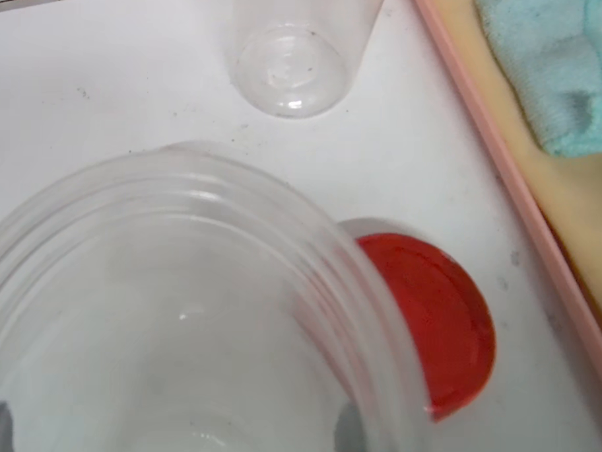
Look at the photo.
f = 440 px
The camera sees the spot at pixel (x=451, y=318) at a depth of 18.7 cm.
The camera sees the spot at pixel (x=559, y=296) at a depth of 21.1 cm.
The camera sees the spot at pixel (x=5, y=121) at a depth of 20.0 cm.
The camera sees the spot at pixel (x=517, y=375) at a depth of 19.6 cm.
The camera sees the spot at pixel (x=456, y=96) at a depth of 24.5 cm.
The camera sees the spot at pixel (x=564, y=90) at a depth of 22.0 cm.
